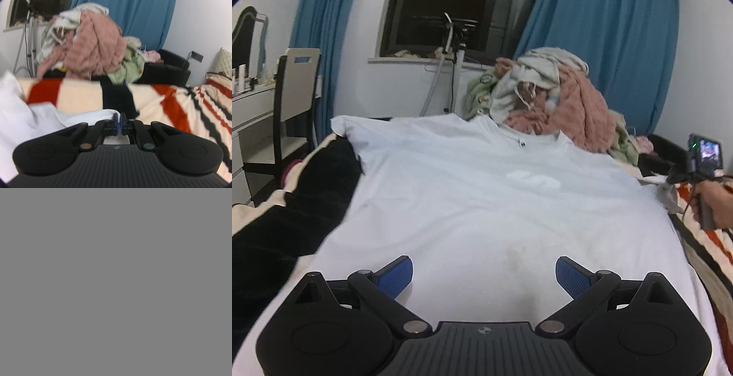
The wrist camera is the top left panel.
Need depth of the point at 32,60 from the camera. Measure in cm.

86.6

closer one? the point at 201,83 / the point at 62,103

point at 62,103

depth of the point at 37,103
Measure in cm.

20.0

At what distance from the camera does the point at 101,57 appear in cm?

79.2

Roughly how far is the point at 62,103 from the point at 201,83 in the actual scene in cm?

137.3

